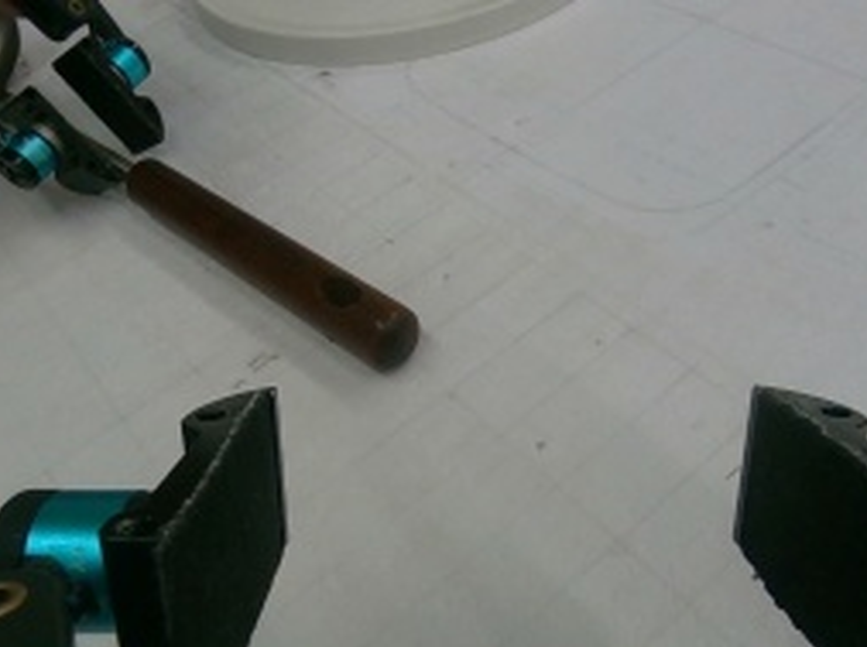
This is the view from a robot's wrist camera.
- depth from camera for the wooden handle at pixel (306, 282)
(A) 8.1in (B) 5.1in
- (A)
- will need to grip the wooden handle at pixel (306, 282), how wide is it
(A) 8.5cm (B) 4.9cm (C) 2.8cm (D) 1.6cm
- (D)
